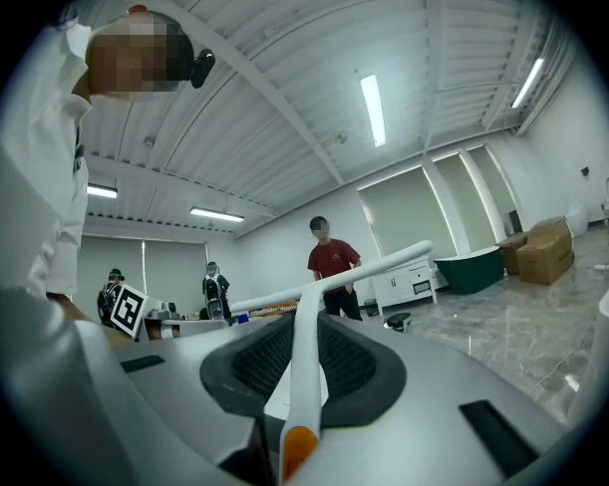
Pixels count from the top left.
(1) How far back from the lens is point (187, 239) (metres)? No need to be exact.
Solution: 3.57 m
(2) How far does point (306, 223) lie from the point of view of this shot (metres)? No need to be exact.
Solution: 3.75 m
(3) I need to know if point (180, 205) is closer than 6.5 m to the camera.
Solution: Yes
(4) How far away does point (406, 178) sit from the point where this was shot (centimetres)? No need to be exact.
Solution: 276 cm
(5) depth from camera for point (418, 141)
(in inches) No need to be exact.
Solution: 91 in
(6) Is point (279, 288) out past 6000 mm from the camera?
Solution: No
